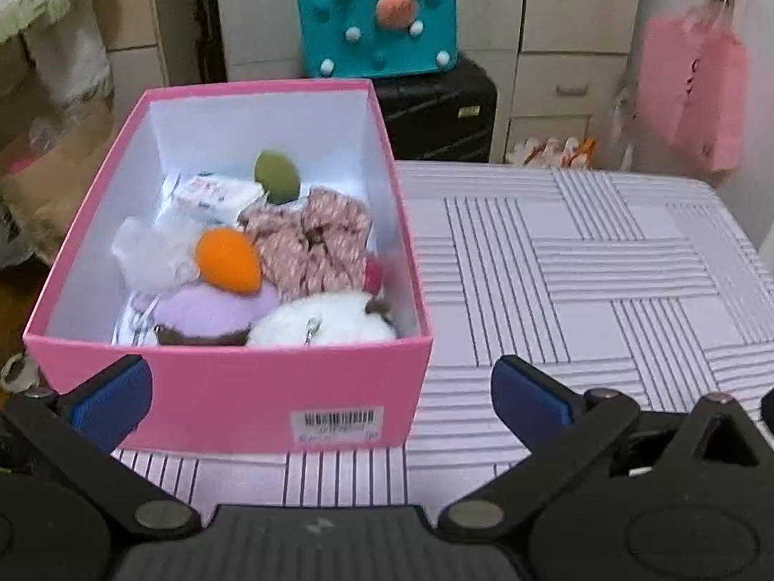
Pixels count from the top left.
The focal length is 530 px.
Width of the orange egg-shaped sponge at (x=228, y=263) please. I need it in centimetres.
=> The orange egg-shaped sponge at (x=228, y=263): about 4.3 centimeters.
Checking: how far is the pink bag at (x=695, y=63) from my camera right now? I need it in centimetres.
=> Roughly 84.5 centimeters from the viewpoint.
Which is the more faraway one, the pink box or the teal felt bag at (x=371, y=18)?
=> The teal felt bag is farther.
